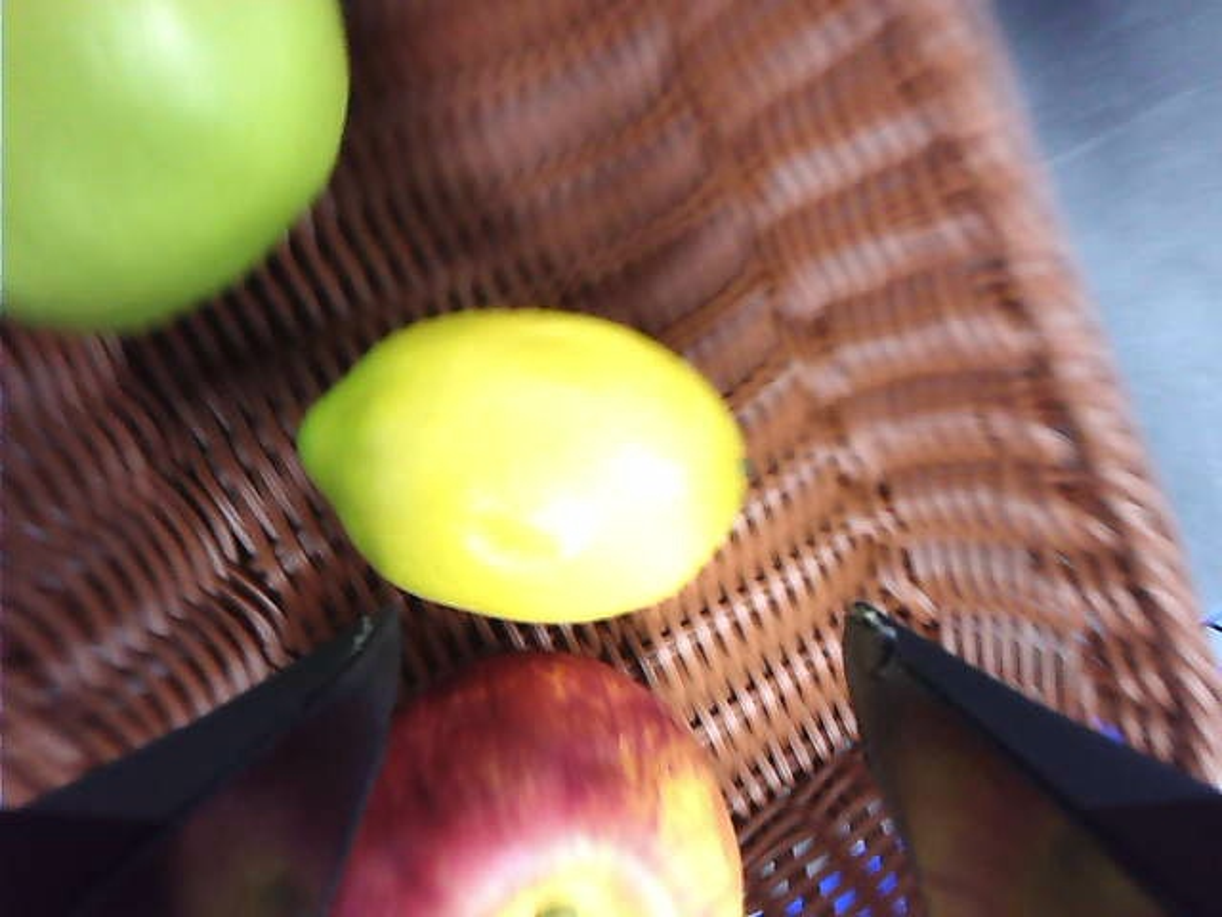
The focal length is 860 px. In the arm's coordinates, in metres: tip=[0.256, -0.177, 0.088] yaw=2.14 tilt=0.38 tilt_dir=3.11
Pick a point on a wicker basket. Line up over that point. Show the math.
Wicker basket: at (858, 287)
Going straight down, the gripper lands at: (600, 607)
Gap right in the picture ≈ 0.064 m
Gap up in the picture ≈ 0.063 m
Picture right, in the arm's axes = (cos(yaw), sin(yaw)) = (cos(2.14), sin(2.14)) = (-0.539, 0.842)
Picture up, in the arm's axes = (-sin(yaw), cos(yaw)) = (-0.842, -0.539)
Move = gap right * picture right + gap up * picture up = 0.064 * (-0.539, 0.842) + 0.063 * (-0.842, -0.539) = (-0.088, 0.020) m
Goal = tip + move = (0.256, -0.177) + (-0.088, 0.020) = (0.168, -0.157) m
Length of the move = sqrt((-0.088)^2 + 0.020^2) = 0.090 m
Lined up to begin with (within 0.02 m)? 0.090 >= 0.02, so no
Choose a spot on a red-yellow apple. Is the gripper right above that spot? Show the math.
Red-yellow apple: at (545, 791)
Going straight down, the gripper lands at: (600, 607)
Gap right in the picture ≈ -0.012 m
Gap up in the picture ≈ -0.026 m
Picture right, in the arm's axes = (cos(yaw), sin(yaw)) = (cos(2.14), sin(2.14)) = (-0.539, 0.842)
Picture up, in the arm's axes = (-sin(yaw), cos(yaw)) = (-0.842, -0.539)
Move = gap right * picture right + gap up * picture up = -0.012 * (-0.539, 0.842) + (-0.026) * (-0.842, -0.539) = (0.028, 0.004) m
Goal = tip + move = (0.256, -0.177) + (0.028, 0.004) = (0.284, -0.173) m
Length of the move = sqrt(0.028^2 + 0.004^2) = 0.028 m
Lined up (within 0.02 m)? 0.028 >= 0.02, so no
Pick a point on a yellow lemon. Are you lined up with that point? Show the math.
Yellow lemon: at (526, 467)
Going straight down, the gripper lands at: (600, 607)
Gap right in the picture ≈ -0.014 m
Gap up in the picture ≈ 0.025 m
Picture right, in the arm's axes = (cos(yaw), sin(yaw)) = (cos(2.14), sin(2.14)) = (-0.539, 0.842)
Picture up, in the arm's axes = (-sin(yaw), cos(yaw)) = (-0.842, -0.539)
Move = gap right * picture right + gap up * picture up = -0.014 * (-0.539, 0.842) + 0.025 * (-0.842, -0.539) = (-0.014, -0.025) m
Goal = tip + move = (0.256, -0.177) + (-0.014, -0.025) = (0.242, -0.202) m
Length of the move = sqrt((-0.014)^2 + (-0.025)^2) = 0.029 m
Lined up (within 0.02 m)? 0.029 >= 0.02, so no
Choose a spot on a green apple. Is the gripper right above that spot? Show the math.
Green apple: at (165, 144)
Going straight down, the gripper lands at: (600, 607)
Gap right in the picture ≈ -0.063 m
Gap up in the picture ≈ 0.071 m
Picture right, in the arm's axes = (cos(yaw), sin(yaw)) = (cos(2.14), sin(2.14)) = (-0.539, 0.842)
Picture up, in the arm's axes = (-sin(yaw), cos(yaw)) = (-0.842, -0.539)
Move = gap right * picture right + gap up * picture up = -0.063 * (-0.539, 0.842) + 0.071 * (-0.842, -0.539) = (-0.026, -0.091) m
Goal = tip + move = (0.256, -0.177) + (-0.026, -0.091) = (0.230, -0.268) m
Length of the move = sqrt((-0.026)^2 + (-0.091)^2) = 0.095 m
Lined up (within 0.02 m)? 0.095 >= 0.02, so no
